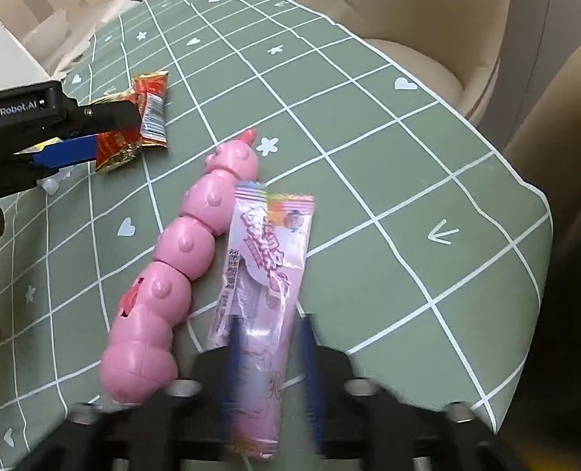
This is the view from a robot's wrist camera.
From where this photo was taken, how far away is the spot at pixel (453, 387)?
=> 111 mm.
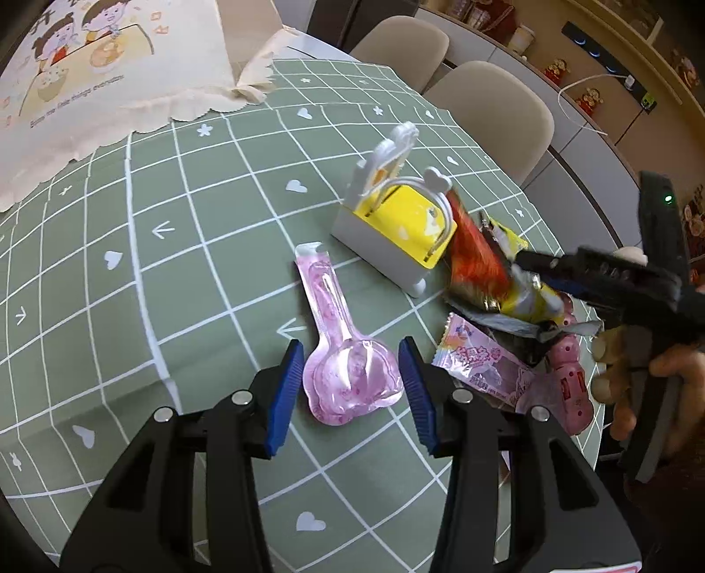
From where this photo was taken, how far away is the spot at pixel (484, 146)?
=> 688 mm.
